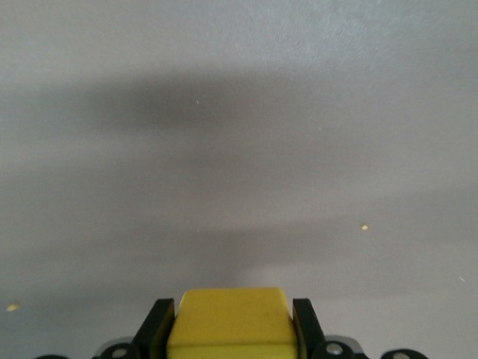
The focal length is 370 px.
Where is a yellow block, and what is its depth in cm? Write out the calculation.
Position in the image: (231, 342)
Endpoints: (167, 348), (296, 348)
Size in the image = 296 − 167 = 129 px
True size ≈ 4.7 cm
Distance = focal length × true size ÷ size in the image = 370 × 4.7 ÷ 129 = 13.5 cm
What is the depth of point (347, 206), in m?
0.233
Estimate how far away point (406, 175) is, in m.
0.227
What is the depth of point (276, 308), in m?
0.160
